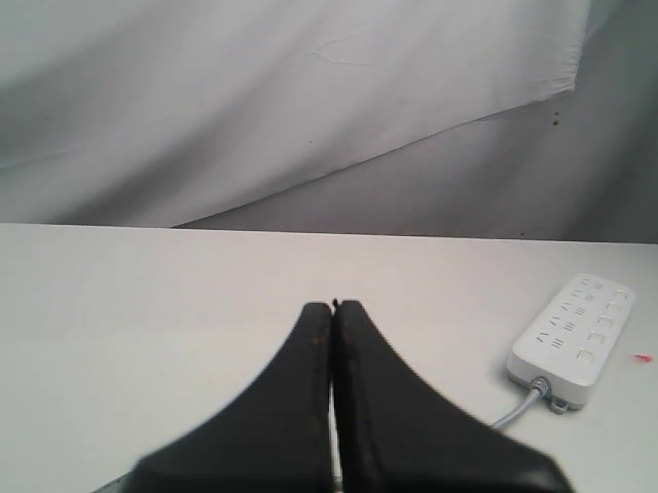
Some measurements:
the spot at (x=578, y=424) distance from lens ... 444 millimetres
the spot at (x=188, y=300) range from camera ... 574 millimetres
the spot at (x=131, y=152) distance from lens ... 999 millimetres
